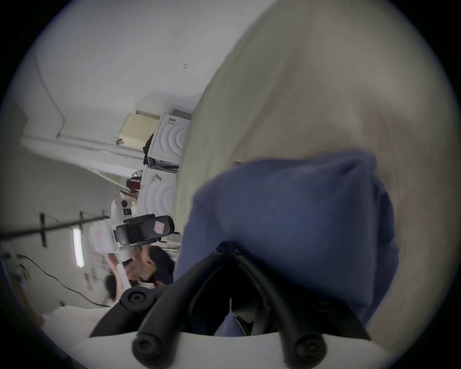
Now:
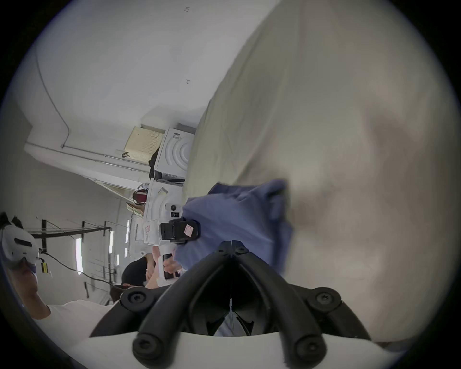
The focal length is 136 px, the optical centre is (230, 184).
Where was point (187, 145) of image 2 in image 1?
[182, 131]
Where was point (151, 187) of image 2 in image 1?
[144, 174]
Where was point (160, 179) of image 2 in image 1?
[154, 166]
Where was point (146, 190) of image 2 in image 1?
[140, 177]
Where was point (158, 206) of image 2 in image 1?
[152, 194]
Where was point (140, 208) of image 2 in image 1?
[134, 196]
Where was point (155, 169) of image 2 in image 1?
[149, 155]
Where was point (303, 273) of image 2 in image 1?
hidden
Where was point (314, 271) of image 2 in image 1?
hidden
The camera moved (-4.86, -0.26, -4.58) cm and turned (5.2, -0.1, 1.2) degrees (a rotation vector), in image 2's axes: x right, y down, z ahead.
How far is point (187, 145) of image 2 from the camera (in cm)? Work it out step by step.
Same point in image 1: (182, 131)
Lens distortion: too large to triangulate
Depth by eye: about 145.6 cm
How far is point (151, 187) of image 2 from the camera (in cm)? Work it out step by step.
Same point in image 1: (144, 174)
Lens distortion: too large to triangulate
Depth by eye: about 118.0 cm
